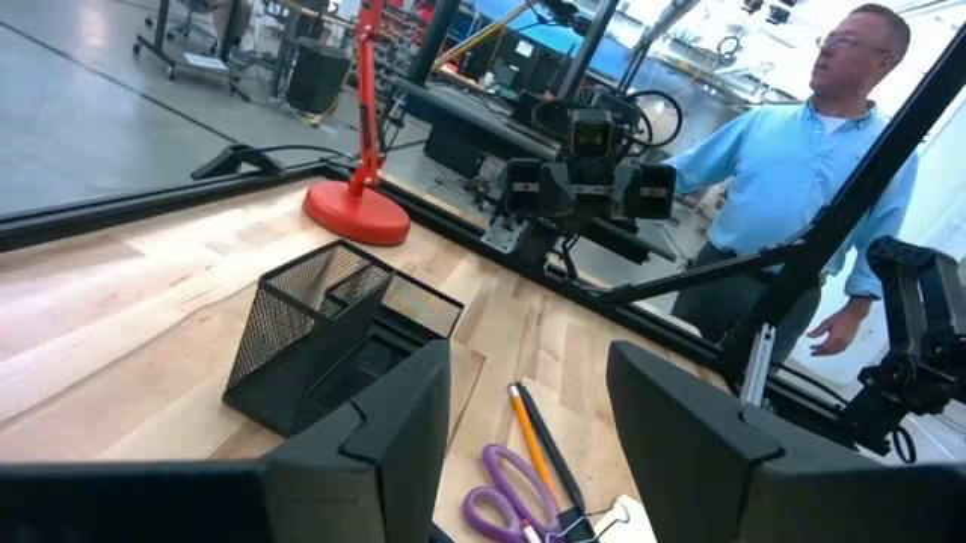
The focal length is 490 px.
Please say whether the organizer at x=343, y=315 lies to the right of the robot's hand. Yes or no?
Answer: no
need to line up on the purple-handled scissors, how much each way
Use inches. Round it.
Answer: Before approaching the purple-handled scissors, the arm must first move 0 in to the left and 8 in down.
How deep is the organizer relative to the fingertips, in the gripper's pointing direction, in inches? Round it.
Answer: Depth-wise, along the approach, the organizer lies in front of the fingers by 9 in.
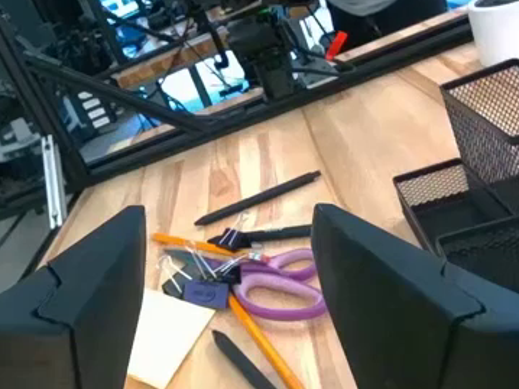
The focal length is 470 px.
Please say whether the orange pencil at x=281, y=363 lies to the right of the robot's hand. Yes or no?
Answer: yes
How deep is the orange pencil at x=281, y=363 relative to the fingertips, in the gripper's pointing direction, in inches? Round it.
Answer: Depth-wise, along the approach, the orange pencil at x=281, y=363 lies in front of the fingers by 6 in.
